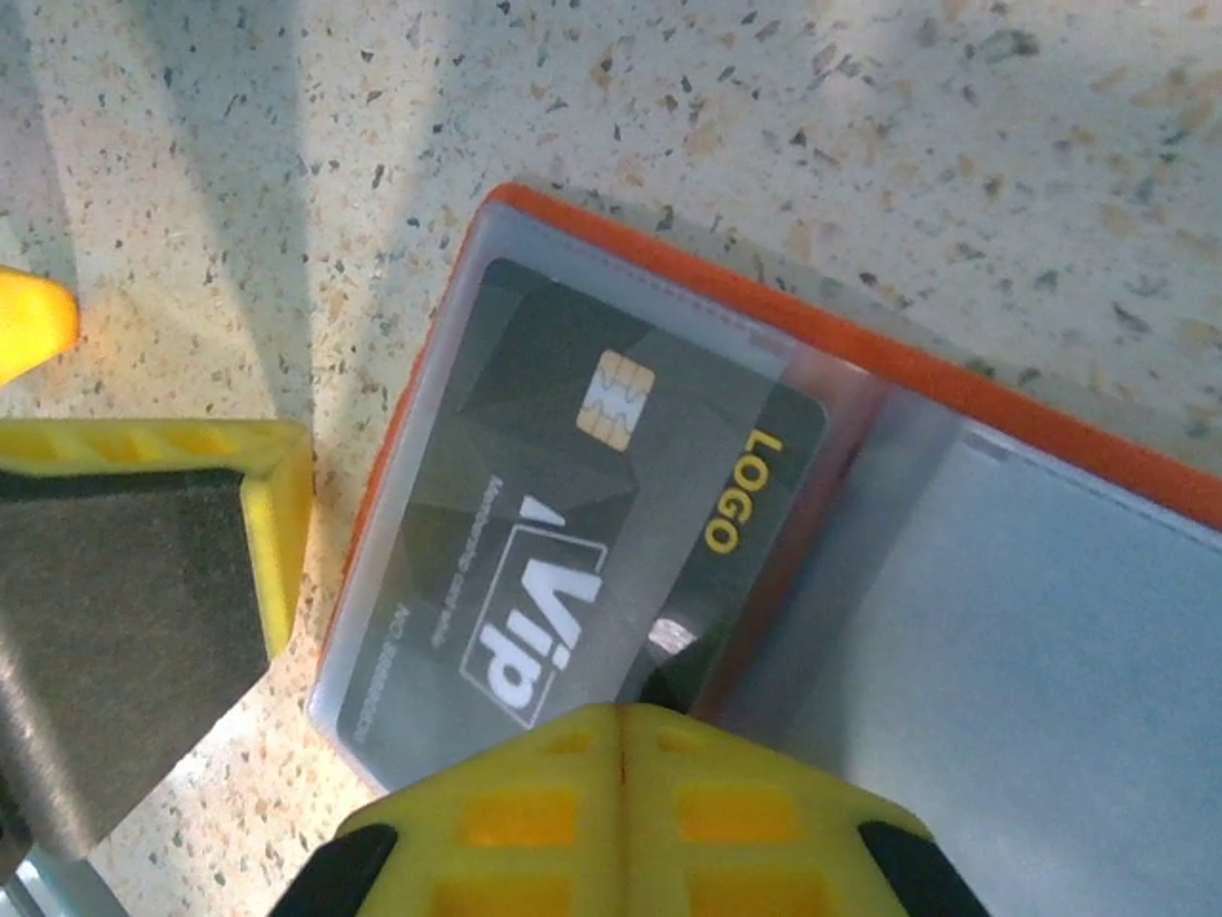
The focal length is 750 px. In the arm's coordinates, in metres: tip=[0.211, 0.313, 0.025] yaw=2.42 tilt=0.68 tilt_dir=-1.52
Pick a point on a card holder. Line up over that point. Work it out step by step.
Card holder: at (1032, 652)
Spot straight below the gripper: (678, 709)
Error right in the picture ≈ 0.044 m
Error up in the picture ≈ 0.015 m
Picture right, in the arm's axes = (cos(yaw), sin(yaw)) = (cos(2.42), sin(2.42)) = (-0.751, 0.661)
Picture up, in the arm's axes = (-sin(yaw), cos(yaw)) = (-0.661, -0.751)
Move = error right × picture right + error up × picture up = 0.044 × (-0.751, 0.661) + 0.015 × (-0.661, -0.751) = (-0.043, 0.018) m
New position = tip + move = (0.211, 0.313) + (-0.043, 0.018) = (0.168, 0.331) m
Length of the move = √((-0.043)² + 0.018²) = 0.047 m
Lined up already (within 0.02 m)? 0.047 ≥ 0.02, so no
